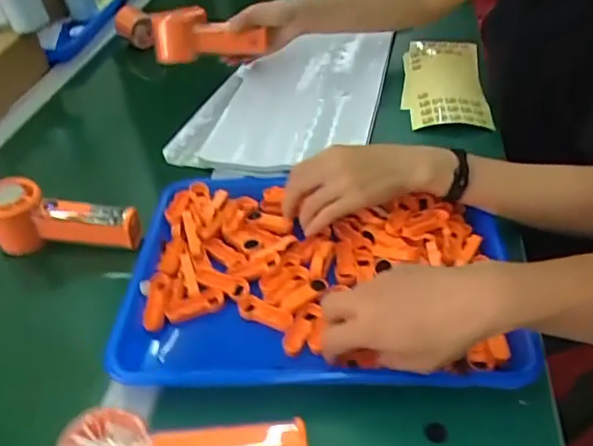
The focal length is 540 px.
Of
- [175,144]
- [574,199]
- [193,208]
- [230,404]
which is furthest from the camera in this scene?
[175,144]

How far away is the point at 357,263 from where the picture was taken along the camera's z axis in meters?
0.504

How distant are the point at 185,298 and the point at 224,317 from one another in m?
0.039

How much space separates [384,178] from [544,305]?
0.192 m

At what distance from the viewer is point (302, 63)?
2.767ft

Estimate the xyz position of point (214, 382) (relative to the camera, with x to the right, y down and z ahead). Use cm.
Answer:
(-5.9, 11.6, 39.3)

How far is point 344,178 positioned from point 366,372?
0.584 ft

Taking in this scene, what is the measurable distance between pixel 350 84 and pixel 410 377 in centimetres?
53.1

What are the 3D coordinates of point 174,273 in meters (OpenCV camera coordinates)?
(-0.111, 0.046, 0.495)

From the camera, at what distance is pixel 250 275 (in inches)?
19.33

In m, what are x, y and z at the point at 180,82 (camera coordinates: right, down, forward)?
(-0.201, -0.244, 0.943)

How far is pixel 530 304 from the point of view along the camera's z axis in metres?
0.341

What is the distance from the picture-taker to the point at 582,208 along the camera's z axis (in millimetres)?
491

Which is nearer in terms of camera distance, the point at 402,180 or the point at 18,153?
the point at 402,180

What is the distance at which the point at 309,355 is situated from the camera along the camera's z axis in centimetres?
43.5

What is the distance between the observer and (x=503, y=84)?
2.211 feet

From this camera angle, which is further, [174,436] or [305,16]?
[305,16]

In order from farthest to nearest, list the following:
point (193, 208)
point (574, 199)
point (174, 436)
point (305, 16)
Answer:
point (305, 16)
point (193, 208)
point (574, 199)
point (174, 436)

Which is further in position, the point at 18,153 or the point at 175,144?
the point at 18,153

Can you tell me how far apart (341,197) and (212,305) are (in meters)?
0.152

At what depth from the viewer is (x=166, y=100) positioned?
985 mm

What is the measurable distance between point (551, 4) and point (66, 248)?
58.1cm

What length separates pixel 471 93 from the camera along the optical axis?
938 millimetres
